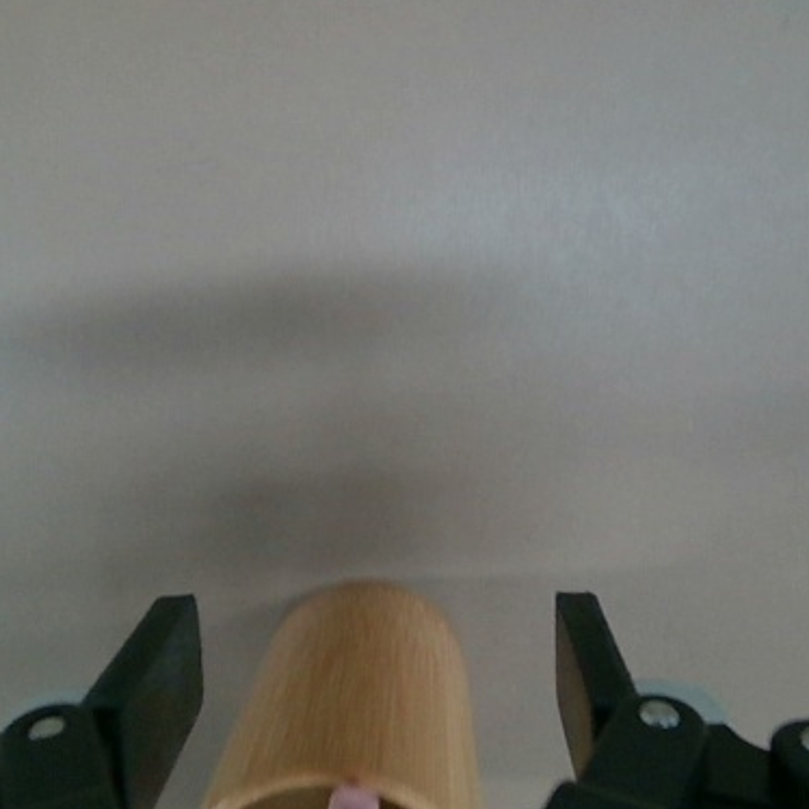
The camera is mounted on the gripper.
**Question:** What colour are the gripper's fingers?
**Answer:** Black

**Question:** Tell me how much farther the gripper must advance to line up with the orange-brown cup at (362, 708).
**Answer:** 68mm

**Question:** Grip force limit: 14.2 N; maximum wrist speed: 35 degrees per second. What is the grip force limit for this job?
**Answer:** The grip force limit is 14.2 N.

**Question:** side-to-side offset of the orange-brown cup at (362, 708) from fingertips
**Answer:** Left by 8mm

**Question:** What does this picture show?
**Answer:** A rounded, light brown object with a bit of pink at its open end sits between two gripper fingers, in front of a plain grey surface with soft shadows.

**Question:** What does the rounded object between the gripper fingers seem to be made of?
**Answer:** It seems to be made of wood or bamboo.

